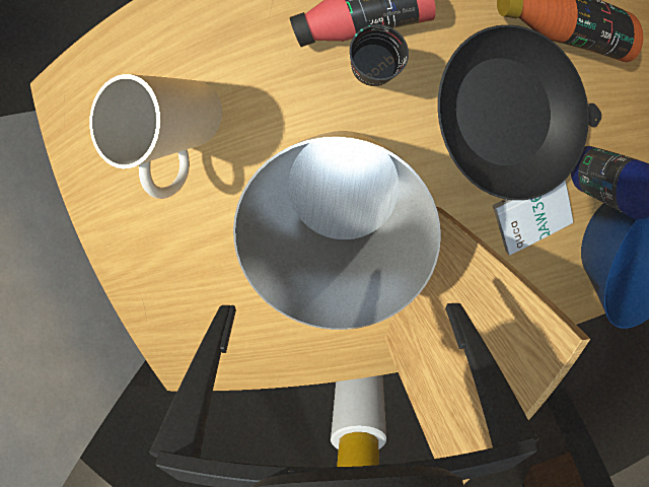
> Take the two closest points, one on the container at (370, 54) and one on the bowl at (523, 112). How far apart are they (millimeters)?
34
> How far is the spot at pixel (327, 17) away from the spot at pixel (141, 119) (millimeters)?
190
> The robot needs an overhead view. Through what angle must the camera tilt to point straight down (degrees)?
24
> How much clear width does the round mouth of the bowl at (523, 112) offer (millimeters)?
156
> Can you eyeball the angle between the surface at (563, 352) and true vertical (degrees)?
14
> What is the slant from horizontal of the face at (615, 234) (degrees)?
75
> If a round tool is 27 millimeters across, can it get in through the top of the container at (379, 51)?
yes
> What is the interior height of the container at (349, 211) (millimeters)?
136
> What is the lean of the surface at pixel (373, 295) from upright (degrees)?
1
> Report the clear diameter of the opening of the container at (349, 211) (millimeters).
117
